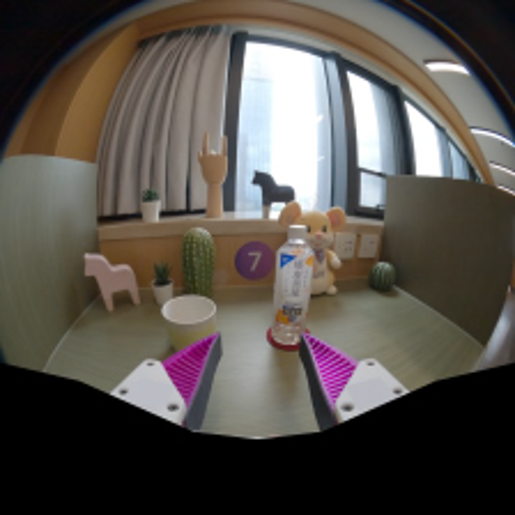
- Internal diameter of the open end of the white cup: 86 millimetres
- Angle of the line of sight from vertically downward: 74°
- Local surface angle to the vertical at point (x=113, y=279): 0°
